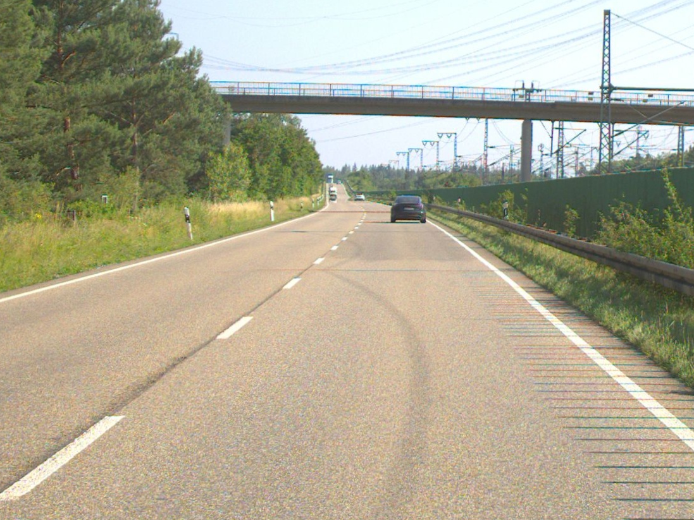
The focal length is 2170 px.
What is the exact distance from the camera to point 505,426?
14376mm

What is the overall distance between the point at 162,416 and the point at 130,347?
6.93 metres

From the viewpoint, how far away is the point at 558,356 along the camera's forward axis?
20.5 meters

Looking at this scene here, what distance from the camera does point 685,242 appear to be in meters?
27.6

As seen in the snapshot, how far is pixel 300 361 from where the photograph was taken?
19.7 m

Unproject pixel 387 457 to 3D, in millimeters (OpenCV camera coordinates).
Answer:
(235, 1141, 12650)

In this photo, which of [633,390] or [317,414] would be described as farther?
[633,390]

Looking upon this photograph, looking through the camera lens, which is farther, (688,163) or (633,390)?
(688,163)

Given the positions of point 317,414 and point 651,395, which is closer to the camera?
point 317,414

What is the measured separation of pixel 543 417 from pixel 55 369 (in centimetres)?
555

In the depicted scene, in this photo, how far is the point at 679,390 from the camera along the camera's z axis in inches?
672

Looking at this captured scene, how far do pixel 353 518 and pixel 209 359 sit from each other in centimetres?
945

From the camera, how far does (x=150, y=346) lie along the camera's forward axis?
21.5 metres

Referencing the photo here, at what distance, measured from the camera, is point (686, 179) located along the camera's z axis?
2969 centimetres

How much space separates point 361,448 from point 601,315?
14494 mm

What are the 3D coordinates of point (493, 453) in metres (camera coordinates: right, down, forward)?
(0.87, 1.14, 12.88)

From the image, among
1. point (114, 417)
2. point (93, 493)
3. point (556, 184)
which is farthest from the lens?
point (556, 184)

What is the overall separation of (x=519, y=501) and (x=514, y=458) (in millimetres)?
1844

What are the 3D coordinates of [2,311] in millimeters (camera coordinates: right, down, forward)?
(-4358, 644, 27681)

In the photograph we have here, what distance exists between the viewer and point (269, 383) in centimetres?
1740

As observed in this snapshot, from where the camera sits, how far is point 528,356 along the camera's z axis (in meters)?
20.6

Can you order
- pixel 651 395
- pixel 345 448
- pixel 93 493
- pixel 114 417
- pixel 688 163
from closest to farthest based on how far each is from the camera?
pixel 93 493, pixel 345 448, pixel 114 417, pixel 651 395, pixel 688 163

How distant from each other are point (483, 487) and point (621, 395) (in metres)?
5.48
